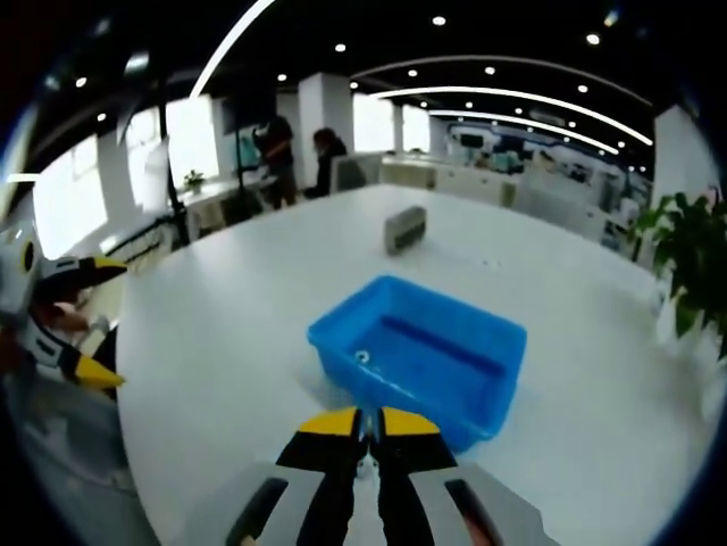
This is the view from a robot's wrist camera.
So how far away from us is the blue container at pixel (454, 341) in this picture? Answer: 24.0 cm
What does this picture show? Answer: It shows a wide-angle view from a gripper facing a white table with a blue plastic bin, in a large office-like room.
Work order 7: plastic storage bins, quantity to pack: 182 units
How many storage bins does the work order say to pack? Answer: The work order says to pack 182 units.
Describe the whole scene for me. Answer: A gripper with yellow-tipped fingers is held over a white table with an open blue plastic bin on it, and a small grey block-like object sits farther back. Another yellow-tipped gripper is visible at the left, and a green leafy plant is at the right. Behind the table is an office with bright windows, ceiling lights and a couple of people.
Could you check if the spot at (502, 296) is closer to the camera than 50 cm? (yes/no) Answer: yes
